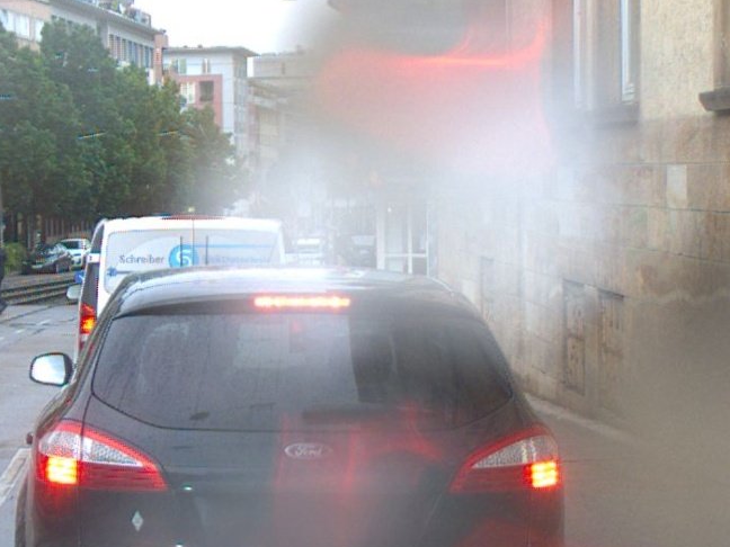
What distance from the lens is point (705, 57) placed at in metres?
12.5

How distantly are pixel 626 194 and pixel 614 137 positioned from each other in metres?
0.61

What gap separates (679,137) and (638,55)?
236cm

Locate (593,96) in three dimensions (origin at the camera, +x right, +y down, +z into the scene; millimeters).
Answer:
(1952, -1453, 15847)

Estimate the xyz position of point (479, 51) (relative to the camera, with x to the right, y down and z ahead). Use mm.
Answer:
(1384, -2586, 22335)

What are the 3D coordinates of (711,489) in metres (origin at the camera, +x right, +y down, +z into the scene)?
(2.03, 1.21, 10.91)

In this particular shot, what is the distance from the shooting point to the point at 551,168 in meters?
17.6

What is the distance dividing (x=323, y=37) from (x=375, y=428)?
19.8 metres

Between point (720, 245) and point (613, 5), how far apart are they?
12.1 ft

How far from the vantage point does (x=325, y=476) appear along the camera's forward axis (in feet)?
17.2

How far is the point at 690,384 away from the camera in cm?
1309

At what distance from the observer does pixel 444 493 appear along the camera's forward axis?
526cm

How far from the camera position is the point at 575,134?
16.4 m

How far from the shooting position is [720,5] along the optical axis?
39.9 feet

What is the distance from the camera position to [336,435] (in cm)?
523

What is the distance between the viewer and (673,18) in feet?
43.9
